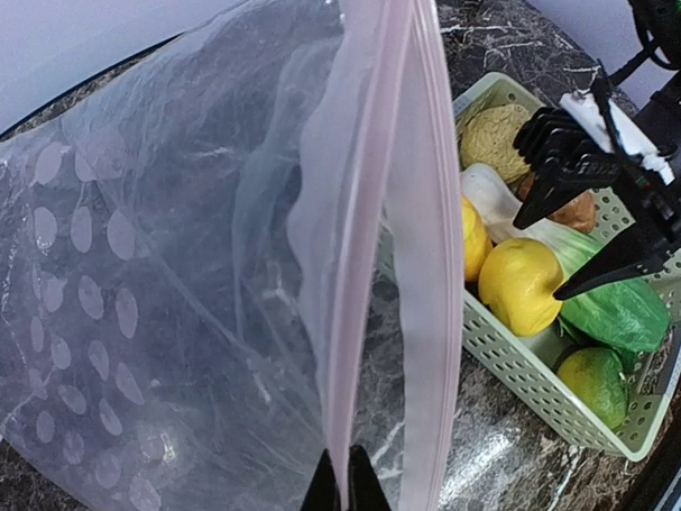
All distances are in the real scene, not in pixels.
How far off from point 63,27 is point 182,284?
1.086ft

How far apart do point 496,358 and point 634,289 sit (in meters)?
0.137

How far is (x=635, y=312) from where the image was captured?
0.816 feet

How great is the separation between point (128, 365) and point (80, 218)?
13.7cm

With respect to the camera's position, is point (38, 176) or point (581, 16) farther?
point (581, 16)

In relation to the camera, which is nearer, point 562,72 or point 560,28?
point 562,72

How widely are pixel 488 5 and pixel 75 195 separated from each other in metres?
0.628

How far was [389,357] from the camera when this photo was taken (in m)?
0.287

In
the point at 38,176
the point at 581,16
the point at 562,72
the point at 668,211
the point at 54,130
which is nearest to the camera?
the point at 668,211

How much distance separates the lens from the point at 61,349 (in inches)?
9.81

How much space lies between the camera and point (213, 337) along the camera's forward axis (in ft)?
0.883

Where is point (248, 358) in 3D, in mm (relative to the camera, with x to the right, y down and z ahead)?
(-66, 74, 264)

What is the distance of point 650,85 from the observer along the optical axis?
0.462 m

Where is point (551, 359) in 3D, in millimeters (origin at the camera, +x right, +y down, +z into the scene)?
(188, 93, 300)

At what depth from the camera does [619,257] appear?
0.181m

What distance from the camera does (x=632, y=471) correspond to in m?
0.269

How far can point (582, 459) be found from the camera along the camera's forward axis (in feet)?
0.893
